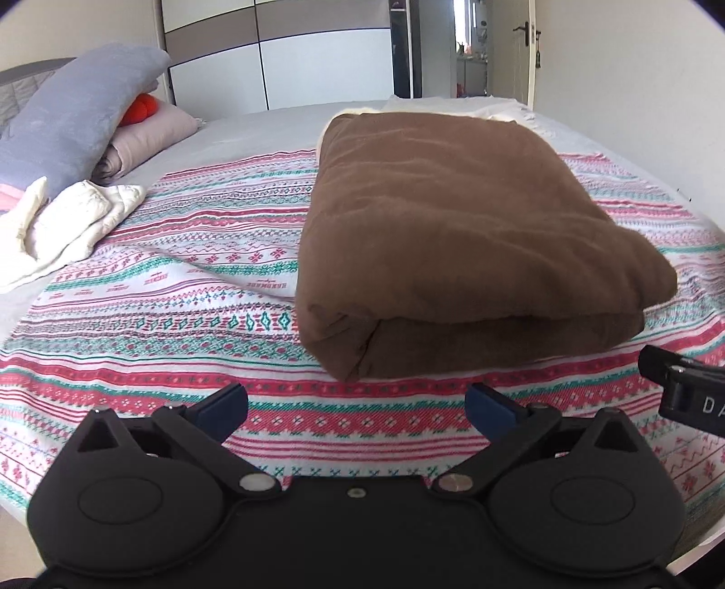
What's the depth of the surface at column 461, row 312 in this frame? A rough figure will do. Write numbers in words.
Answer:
eighteen centimetres
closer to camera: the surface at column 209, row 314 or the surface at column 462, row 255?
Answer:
the surface at column 462, row 255
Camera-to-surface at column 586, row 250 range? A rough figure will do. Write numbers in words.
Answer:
seventeen centimetres
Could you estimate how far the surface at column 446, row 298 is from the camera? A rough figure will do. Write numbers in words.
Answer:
eighteen centimetres
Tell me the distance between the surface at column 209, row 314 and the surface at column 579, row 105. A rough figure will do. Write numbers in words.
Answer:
two hundred fifteen centimetres
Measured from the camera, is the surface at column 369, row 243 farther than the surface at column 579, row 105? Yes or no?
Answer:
no
